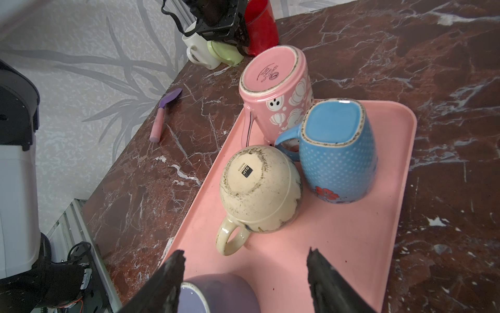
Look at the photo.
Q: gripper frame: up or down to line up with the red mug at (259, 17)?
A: up
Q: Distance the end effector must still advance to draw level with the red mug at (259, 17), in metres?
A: roughly 0.391 m
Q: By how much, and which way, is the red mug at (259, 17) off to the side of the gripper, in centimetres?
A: 3.9 cm to the right
